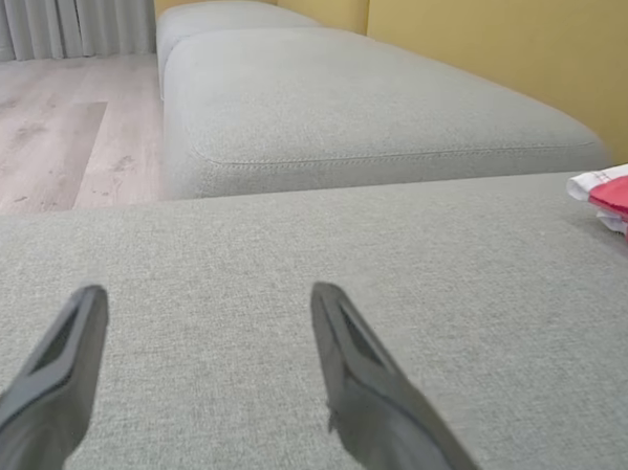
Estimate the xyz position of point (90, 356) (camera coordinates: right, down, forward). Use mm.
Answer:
(-38, 21, 82)

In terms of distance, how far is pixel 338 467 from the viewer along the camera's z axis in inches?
7.18

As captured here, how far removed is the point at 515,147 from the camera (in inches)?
26.95

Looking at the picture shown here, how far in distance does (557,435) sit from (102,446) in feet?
0.56

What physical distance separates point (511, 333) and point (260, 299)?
11.7 centimetres

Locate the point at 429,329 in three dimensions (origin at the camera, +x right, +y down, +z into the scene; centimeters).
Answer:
(5.2, 4.4, 25.3)

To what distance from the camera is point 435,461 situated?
0.224 feet

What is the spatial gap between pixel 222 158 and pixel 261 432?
0.46 m

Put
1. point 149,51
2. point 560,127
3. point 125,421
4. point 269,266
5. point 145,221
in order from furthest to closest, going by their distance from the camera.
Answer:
point 149,51
point 560,127
point 145,221
point 269,266
point 125,421

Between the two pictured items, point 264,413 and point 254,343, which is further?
point 254,343

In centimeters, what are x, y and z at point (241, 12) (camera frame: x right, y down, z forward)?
(-28.4, -87.4, 202.1)

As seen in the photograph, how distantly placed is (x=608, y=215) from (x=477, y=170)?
32.1 centimetres

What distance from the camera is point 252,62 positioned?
97.7 centimetres

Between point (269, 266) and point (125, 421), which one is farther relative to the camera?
point (269, 266)

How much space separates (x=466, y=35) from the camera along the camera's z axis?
1.14 metres

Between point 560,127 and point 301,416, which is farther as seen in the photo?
point 560,127

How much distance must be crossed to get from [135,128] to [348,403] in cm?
192.8

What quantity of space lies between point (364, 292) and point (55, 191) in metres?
1.27

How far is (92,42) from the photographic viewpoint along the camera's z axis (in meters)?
3.27

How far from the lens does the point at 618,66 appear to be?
2.611ft

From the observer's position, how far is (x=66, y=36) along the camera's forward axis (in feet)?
10.49

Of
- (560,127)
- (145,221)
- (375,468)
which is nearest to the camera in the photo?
(375,468)

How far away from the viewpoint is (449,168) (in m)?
0.66
